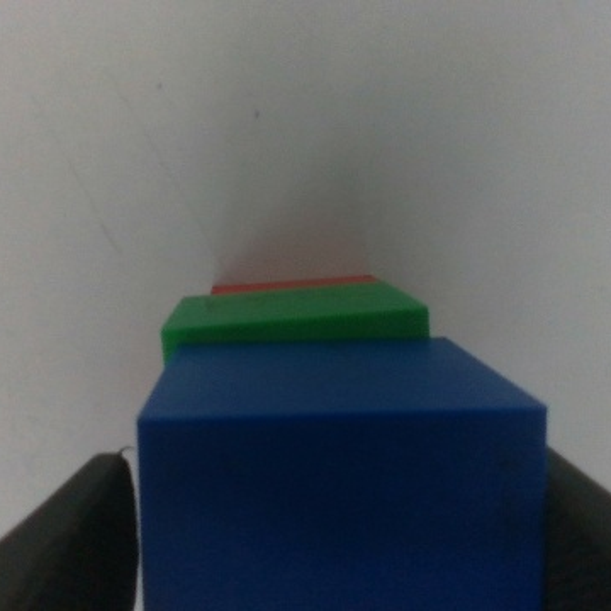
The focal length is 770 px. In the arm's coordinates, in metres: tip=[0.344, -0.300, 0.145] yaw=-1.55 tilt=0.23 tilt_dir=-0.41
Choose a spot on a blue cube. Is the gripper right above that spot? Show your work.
Blue cube: at (345, 455)
Spot straight below the gripper: (318, 505)
Error right in the image ~ 0.001 m
Error up in the image ~ 0.014 m
Image right, in the arm's axes = (cos(yaw), sin(yaw)) = (cos(-1.55), sin(-1.55)) = (0.021, -1.000)
Image up, in the arm's axes = (-sin(yaw), cos(yaw)) = (1.000, 0.021)
Move = error right * image right + error up * image up = 0.001 * (0.021, -1.000) + 0.014 * (1.000, 0.021) = (0.014, -0.001) m
Target = tip + move = (0.344, -0.300) + (0.014, -0.001) = (0.358, -0.301) m
Distance to move = sqrt(0.014**2 + (-0.001)**2) = 0.014 m
Lined up (within 0.02 m)? 0.014 < 0.02, so yes
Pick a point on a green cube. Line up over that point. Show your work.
Green cube: at (367, 311)
Spot straight below the gripper: (318, 505)
Error right in the image ~ 0.018 m
Error up in the image ~ 0.021 m
Image right, in the arm's axes = (cos(yaw), sin(yaw)) = (cos(-1.55), sin(-1.55)) = (0.021, -1.000)
Image up, in the arm's axes = (-sin(yaw), cos(yaw)) = (1.000, 0.021)
Move = error right * image right + error up * image up = 0.018 * (0.021, -1.000) + 0.021 * (1.000, 0.021) = (0.021, -0.018) m
Target = tip + move = (0.344, -0.300) + (0.021, -0.018) = (0.365, -0.318) m
Distance to move = sqrt(0.021**2 + (-0.018)**2) = 0.028 m
Lined up before moving (within 0.02 m)? 0.028 >= 0.02, so no
